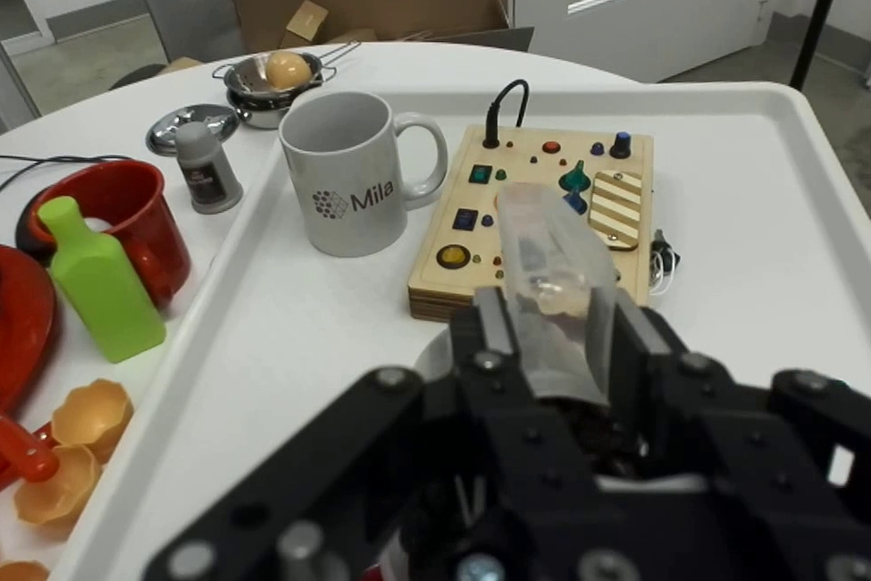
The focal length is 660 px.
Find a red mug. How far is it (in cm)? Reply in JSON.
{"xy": [115, 189], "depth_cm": 49.1}
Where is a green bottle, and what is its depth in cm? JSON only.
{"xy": [91, 269], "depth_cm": 40.3}
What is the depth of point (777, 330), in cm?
42.7
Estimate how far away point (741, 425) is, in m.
0.101
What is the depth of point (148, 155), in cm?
63.7
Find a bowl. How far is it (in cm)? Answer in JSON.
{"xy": [91, 416], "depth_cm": 38.7}
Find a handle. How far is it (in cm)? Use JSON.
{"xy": [416, 190], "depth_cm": 53.0}
